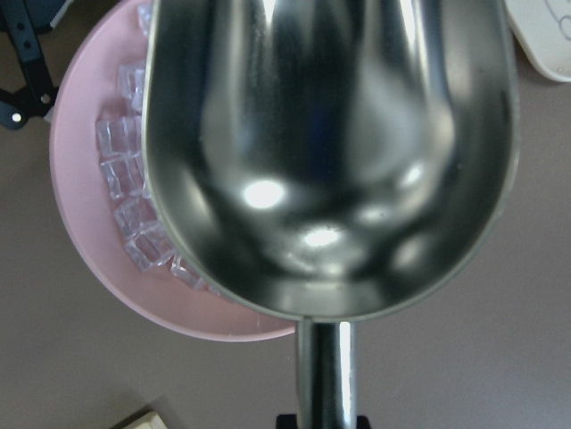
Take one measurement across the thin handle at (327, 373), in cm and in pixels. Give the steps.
Real size: about 1.5 cm
Edges: (298, 374), (354, 373)
Apparent size = sqrt((354 - 298)^2 + (374 - 373)^2) = 56 px
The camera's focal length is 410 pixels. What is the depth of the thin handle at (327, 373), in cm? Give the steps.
Depth = focal length * real size / apparent size = 410 * 1.5 / 56 = 11.0 cm
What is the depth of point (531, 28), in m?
0.293
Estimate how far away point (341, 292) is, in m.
0.113
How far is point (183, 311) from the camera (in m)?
0.238
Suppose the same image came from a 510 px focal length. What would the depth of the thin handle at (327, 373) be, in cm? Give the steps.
Depth = focal length * real size / apparent size = 510 * 1.5 / 56 = 13.7 cm
